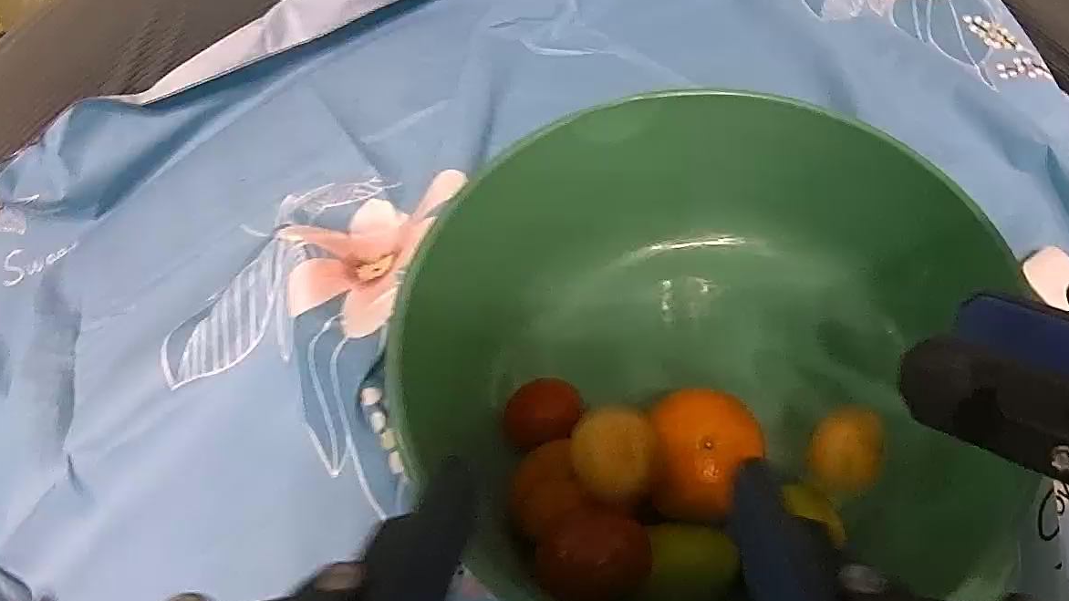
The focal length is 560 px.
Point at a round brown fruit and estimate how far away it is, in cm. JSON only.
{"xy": [544, 409], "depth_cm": 19.8}
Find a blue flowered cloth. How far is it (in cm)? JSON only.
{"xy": [144, 318], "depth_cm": 24.8}
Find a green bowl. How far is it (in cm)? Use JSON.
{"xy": [757, 248], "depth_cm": 24.7}
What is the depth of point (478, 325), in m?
0.199
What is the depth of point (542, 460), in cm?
17.7
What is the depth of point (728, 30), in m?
0.416
